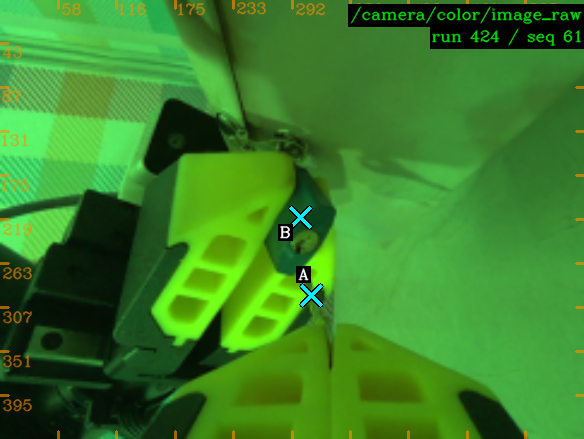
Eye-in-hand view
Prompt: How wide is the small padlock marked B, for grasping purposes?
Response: 1.5 cm

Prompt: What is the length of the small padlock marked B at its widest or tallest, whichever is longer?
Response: 2.7 cm

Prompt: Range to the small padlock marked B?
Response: 11.0 cm

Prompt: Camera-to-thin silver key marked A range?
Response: 13.1 cm

